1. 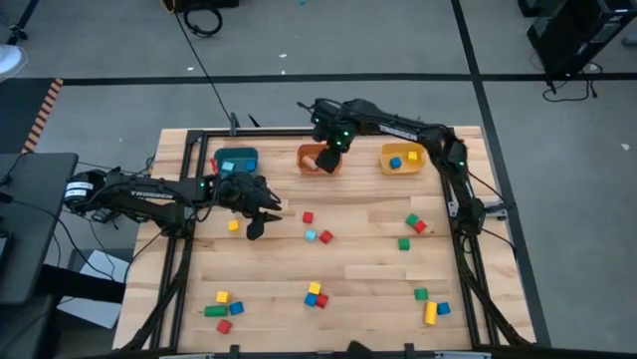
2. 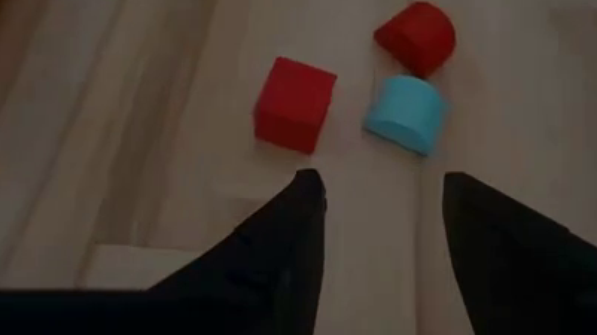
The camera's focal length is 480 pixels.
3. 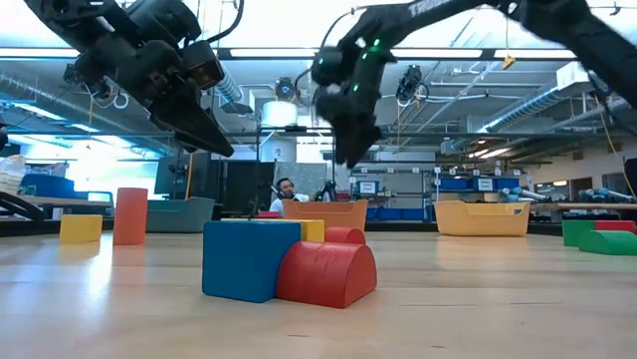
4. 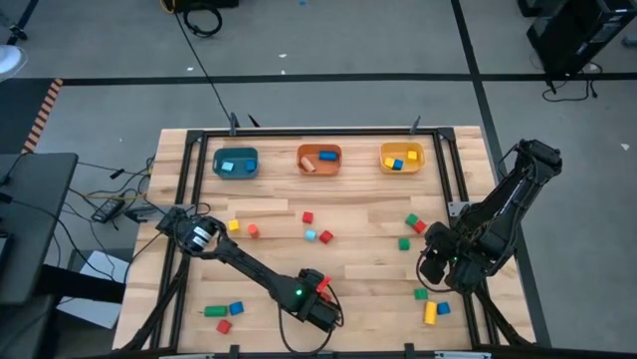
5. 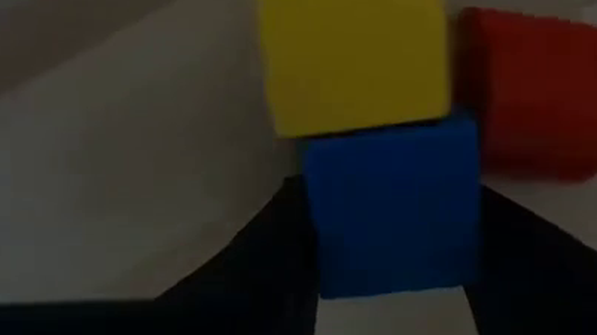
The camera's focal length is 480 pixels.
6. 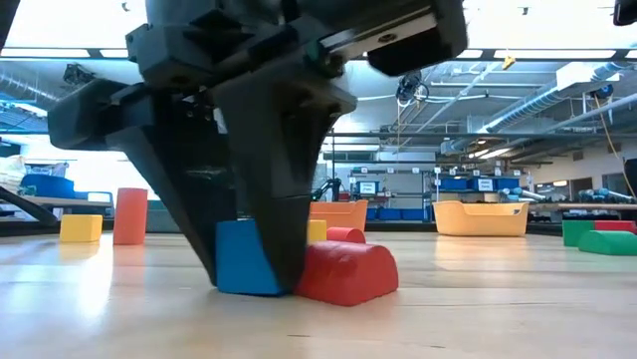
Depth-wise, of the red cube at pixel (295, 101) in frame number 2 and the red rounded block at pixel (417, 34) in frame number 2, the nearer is the red cube.
